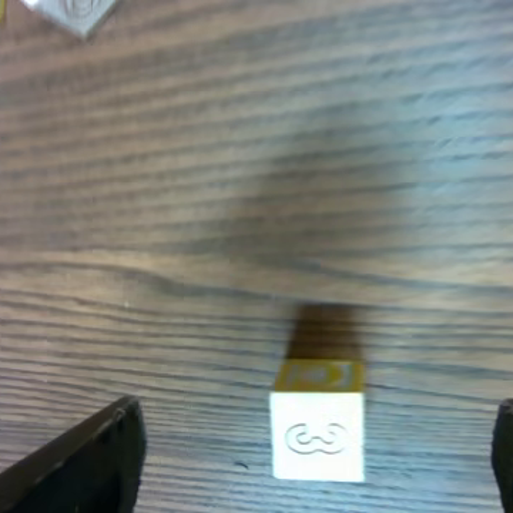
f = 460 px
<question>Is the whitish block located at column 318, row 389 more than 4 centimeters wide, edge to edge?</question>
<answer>No</answer>
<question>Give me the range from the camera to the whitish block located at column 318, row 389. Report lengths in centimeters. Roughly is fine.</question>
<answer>15 centimeters</answer>
